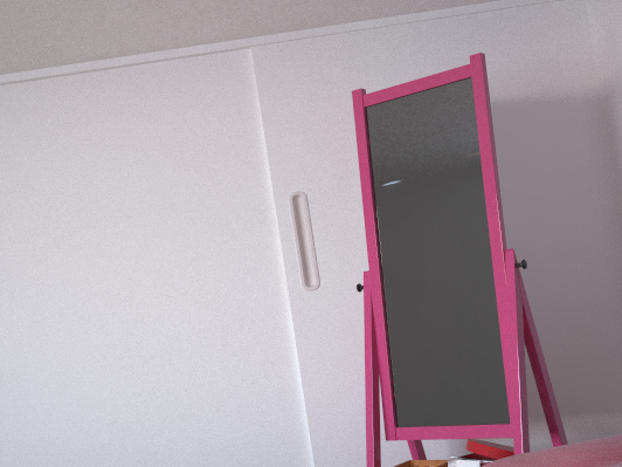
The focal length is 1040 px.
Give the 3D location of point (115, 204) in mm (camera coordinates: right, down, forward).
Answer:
(-688, -103, 3620)

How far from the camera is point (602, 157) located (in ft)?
12.0

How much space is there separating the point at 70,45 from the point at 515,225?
64.8 inches

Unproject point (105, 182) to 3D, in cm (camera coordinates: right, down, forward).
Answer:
(-72, -18, 362)

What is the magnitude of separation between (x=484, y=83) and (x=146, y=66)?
1.23 meters

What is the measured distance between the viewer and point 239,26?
3.54 metres

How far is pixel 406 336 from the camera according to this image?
3263 mm

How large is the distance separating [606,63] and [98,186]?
1.80m

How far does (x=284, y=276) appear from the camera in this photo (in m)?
3.62

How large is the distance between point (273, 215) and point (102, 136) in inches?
26.1

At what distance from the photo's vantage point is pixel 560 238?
11.9 feet

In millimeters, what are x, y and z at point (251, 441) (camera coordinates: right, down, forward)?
(-206, 724, 3590)

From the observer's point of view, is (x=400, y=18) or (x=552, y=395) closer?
(x=552, y=395)

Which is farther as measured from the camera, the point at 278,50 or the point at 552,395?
the point at 278,50

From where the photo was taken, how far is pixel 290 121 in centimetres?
363

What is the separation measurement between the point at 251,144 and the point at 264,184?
15cm

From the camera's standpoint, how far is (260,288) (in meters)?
3.62

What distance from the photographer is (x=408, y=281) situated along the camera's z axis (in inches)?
129

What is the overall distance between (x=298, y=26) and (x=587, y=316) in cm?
142

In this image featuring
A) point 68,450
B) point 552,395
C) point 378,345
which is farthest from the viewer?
point 68,450

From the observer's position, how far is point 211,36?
11.7ft

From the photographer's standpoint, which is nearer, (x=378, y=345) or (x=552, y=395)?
(x=552, y=395)

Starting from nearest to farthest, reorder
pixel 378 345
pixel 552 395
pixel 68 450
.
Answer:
pixel 552 395
pixel 378 345
pixel 68 450
